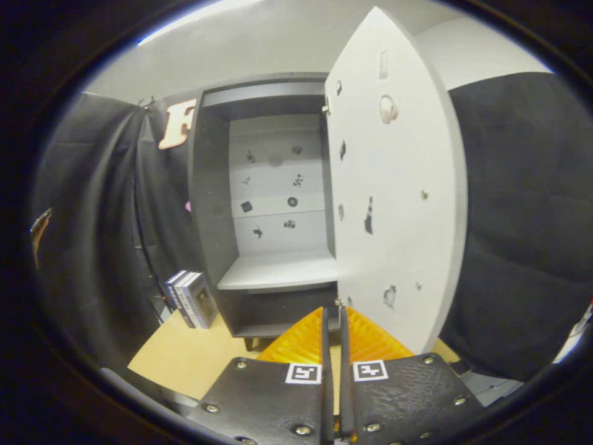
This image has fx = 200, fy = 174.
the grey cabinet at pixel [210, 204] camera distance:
21.8in.
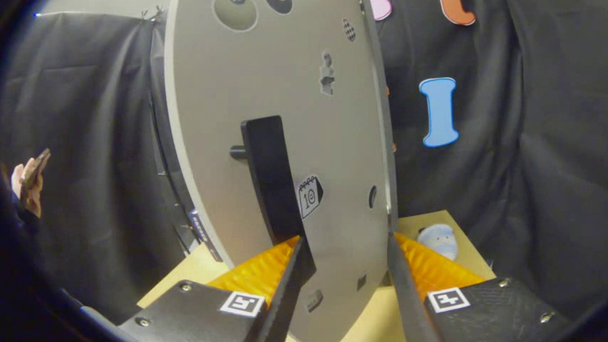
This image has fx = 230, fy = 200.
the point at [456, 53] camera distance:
25.2in.
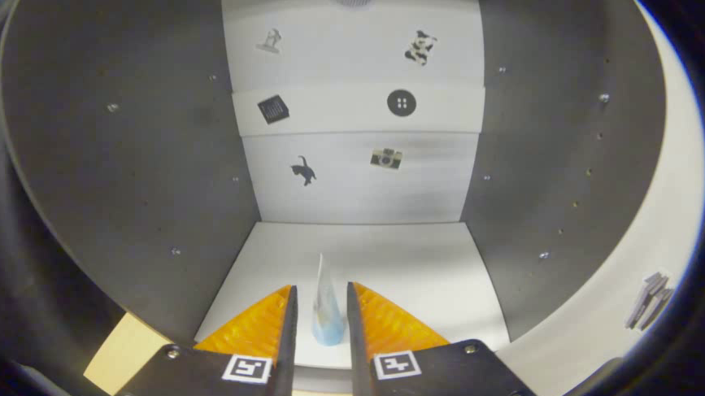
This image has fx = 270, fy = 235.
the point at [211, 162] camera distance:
11.0in.
